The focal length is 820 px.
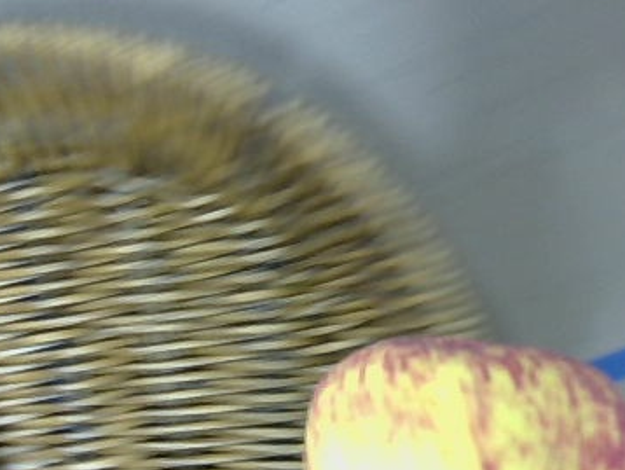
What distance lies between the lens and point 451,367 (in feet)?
0.387

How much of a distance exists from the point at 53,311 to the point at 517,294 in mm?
131

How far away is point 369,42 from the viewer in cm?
22.0

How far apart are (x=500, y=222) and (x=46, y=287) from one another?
0.128 m

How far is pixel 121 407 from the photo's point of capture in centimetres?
23.9

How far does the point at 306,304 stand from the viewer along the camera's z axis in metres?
0.226

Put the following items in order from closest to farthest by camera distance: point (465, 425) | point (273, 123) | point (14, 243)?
point (465, 425) < point (273, 123) < point (14, 243)

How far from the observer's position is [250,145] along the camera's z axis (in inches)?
8.59

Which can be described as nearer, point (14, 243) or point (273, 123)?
point (273, 123)

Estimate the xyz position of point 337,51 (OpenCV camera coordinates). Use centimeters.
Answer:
(0.7, -4.9, 22.1)

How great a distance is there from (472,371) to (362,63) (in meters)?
0.123

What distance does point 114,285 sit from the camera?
235 millimetres

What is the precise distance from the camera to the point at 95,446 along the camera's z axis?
0.795ft

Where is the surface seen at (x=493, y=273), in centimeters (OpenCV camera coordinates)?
(5.0, 1.1, 22.4)

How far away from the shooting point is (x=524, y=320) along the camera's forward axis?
22.4 cm

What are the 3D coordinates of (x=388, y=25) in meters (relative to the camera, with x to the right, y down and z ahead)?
(0.020, -0.056, 0.220)

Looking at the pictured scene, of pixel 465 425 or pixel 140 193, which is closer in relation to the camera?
pixel 465 425

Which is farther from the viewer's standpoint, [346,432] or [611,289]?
[611,289]

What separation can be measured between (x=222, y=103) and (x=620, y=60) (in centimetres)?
10.6

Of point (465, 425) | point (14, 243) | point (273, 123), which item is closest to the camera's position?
point (465, 425)

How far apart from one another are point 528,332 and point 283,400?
0.071 meters

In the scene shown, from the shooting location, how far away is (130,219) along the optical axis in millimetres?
232
